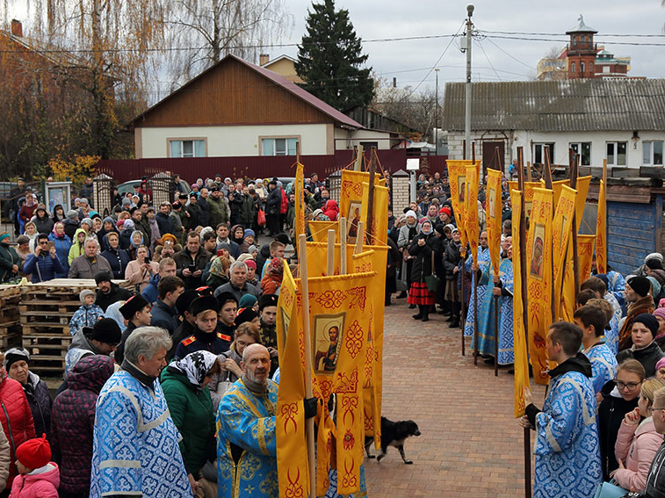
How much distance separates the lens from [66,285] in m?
9.62

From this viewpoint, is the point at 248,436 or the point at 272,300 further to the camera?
the point at 272,300

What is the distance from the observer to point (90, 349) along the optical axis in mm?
7120

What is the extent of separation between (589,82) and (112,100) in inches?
989

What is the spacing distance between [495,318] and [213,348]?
264 inches

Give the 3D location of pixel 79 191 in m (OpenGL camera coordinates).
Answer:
(-8.43, 1.90, -31.62)

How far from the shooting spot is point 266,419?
5.43m

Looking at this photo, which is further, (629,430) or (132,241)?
(132,241)

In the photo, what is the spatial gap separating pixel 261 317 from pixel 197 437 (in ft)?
5.68

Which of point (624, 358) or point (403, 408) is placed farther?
point (403, 408)

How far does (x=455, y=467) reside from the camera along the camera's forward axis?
8.76 metres

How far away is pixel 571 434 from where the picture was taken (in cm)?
550

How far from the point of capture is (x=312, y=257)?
7.16m

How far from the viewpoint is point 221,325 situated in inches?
297

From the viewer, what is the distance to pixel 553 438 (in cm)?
548

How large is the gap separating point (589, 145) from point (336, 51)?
60.6 ft

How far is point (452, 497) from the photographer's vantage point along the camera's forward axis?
7949 mm

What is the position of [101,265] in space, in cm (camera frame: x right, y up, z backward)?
(-289, -21, -1187)

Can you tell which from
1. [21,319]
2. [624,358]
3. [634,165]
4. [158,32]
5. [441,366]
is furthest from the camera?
[634,165]

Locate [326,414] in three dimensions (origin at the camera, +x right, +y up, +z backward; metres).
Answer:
(-0.04, -1.02, -5.79)

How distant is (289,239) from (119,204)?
8.54 meters

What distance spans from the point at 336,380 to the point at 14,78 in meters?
32.1

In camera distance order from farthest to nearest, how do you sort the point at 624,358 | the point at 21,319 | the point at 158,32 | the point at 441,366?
the point at 158,32 > the point at 441,366 > the point at 21,319 > the point at 624,358
